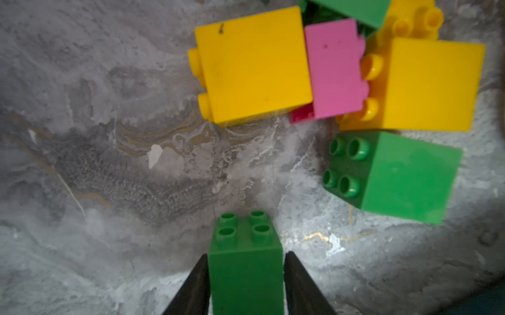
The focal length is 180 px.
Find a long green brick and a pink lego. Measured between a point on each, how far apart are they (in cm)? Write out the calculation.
Long green brick: pixel (246, 247), depth ~ 7.5 cm
Pink lego: pixel (335, 45), depth ~ 6.6 cm
Difference across the image ~ 8.2 cm
Depth difference = 7.5 - 6.6 = 0.9 cm
Straight-line distance = sqrt(difference across the image**2 + depth difference**2) = sqrt(8.2**2 + 0.9**2) = 8.2 cm
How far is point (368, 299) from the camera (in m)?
0.117
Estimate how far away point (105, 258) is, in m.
0.103
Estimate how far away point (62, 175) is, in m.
0.096
